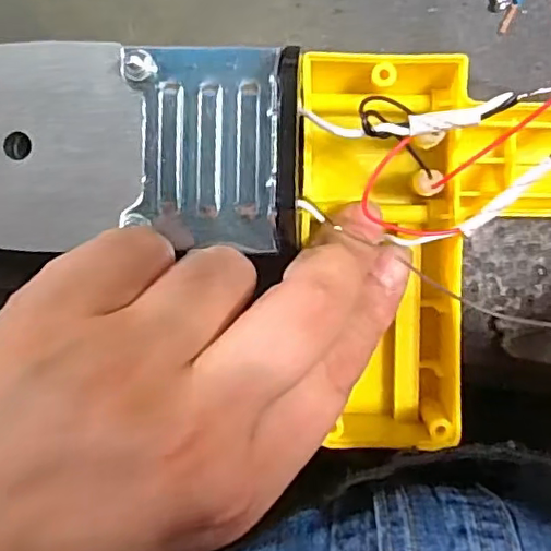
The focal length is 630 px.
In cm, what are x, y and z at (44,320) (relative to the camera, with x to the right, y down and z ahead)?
(-5.2, 0.9, 14.9)

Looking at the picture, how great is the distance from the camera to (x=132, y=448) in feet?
0.487

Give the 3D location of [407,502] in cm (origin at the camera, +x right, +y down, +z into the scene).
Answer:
(3.6, 6.0, 17.6)

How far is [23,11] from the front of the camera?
198mm

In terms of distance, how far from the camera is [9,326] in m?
0.151

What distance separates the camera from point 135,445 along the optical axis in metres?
0.148

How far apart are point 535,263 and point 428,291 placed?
42 mm

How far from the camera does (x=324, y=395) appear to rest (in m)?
0.169

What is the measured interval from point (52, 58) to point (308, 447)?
12.7 centimetres

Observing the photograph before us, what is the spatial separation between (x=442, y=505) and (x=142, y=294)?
97 millimetres

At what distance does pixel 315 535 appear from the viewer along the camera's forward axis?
178 mm

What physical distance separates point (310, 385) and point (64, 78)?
10.9 centimetres

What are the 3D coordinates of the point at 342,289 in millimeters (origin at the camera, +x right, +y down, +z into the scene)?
(17, 3, 160)

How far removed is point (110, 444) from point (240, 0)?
0.140m

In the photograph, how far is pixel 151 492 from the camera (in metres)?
0.151

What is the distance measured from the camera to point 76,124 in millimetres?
178

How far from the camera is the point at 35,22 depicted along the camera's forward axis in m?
0.198
